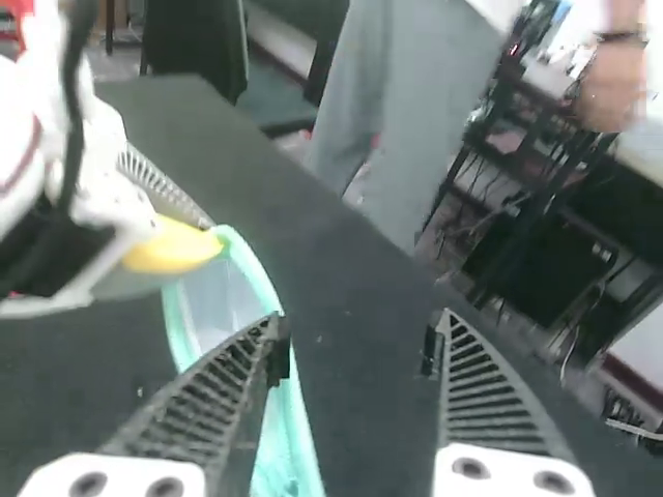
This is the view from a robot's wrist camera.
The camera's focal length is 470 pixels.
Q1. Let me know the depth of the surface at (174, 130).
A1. The surface at (174, 130) sits about 0.611 m away.

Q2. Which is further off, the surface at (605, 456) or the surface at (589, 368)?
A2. The surface at (589, 368), it's more distant.

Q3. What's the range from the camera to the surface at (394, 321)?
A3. Close to 0.483 m.

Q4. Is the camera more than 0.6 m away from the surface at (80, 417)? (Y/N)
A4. N

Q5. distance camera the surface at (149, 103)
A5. That's 0.644 m.

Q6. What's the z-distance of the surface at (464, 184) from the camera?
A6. Close to 1.984 m.

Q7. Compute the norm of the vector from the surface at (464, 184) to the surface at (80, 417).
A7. About 1.861 m apart.

